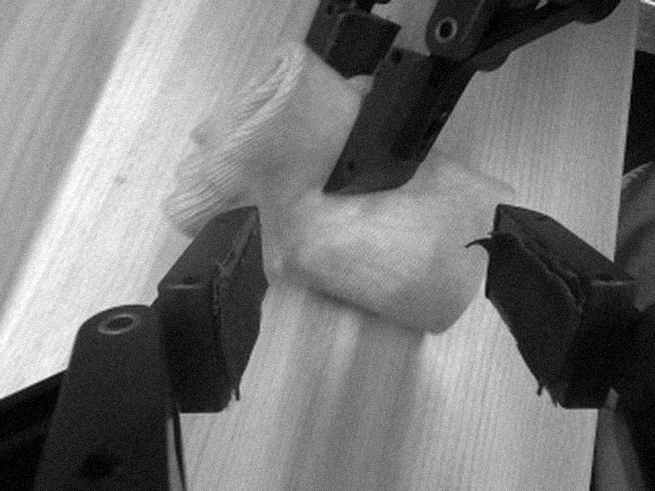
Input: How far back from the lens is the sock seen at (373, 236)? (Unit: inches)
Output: It's roughly 4.6 inches from the lens.
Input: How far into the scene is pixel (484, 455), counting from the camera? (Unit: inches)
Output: Its depth is about 5.0 inches.
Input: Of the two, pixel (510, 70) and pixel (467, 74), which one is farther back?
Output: pixel (510, 70)
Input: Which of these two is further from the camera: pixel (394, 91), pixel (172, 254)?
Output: Pixel (172, 254) is deeper.
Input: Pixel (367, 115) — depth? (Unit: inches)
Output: Close to 4.1 inches.
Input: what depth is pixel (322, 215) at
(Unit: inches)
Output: Somewhere near 4.6 inches.
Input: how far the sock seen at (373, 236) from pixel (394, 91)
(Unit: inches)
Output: My estimate is 1.4 inches.
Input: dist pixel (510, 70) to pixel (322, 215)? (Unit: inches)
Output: I get 3.8 inches.
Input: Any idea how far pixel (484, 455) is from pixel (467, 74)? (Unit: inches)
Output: ~4.1 inches
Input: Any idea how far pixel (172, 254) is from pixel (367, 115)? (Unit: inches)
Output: About 2.8 inches.
